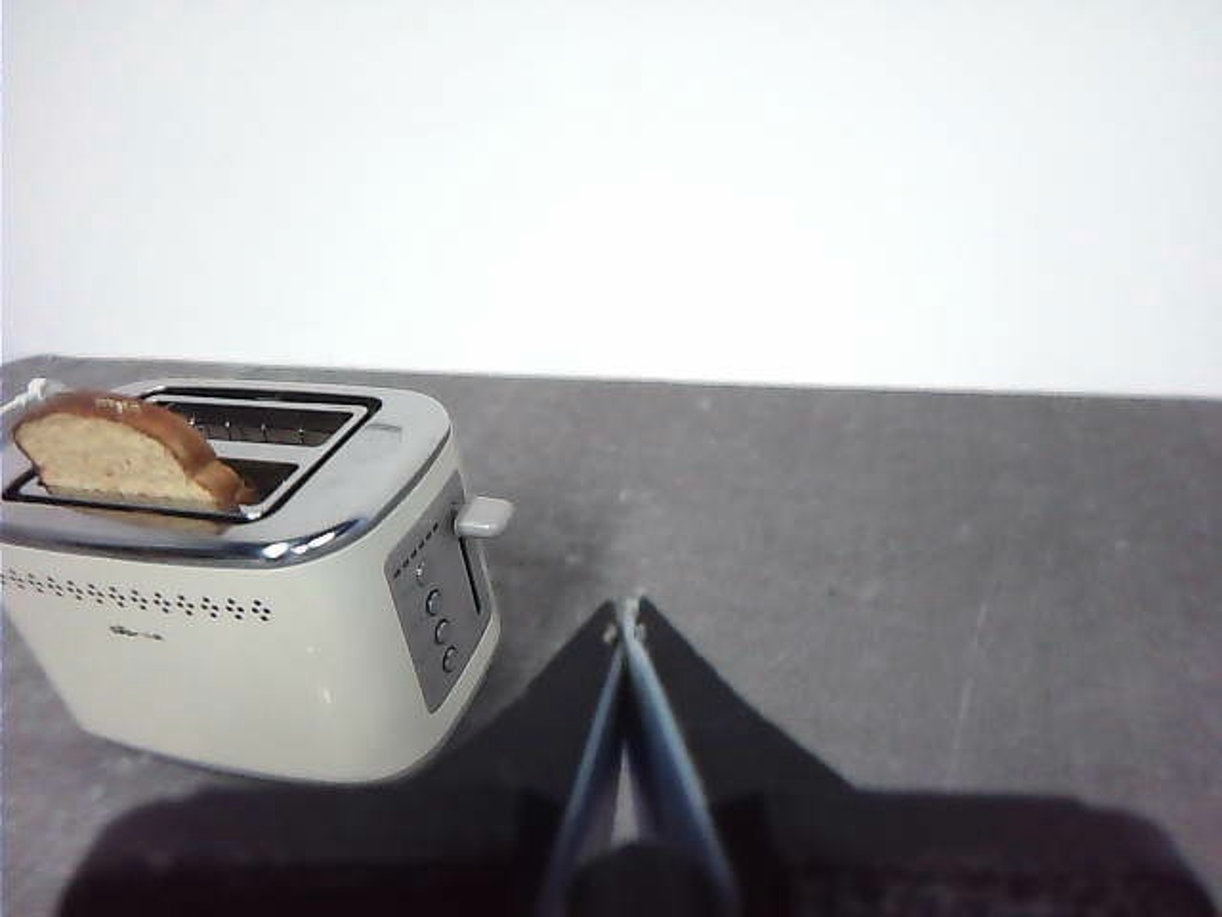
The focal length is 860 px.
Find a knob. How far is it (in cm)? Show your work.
Pixel: (482, 512)
Edges: (457, 516), (510, 516)
Apparent size = 510 - 457 = 53 px
Physical size ≈ 2.8 cm
Depth = focal length × physical size / apparent size = 860 × 2.8 / 53 = 45.4 cm
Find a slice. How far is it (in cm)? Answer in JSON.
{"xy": [126, 453], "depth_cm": 40.0}
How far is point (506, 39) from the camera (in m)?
0.734
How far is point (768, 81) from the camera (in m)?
0.699
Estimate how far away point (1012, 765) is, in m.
0.451
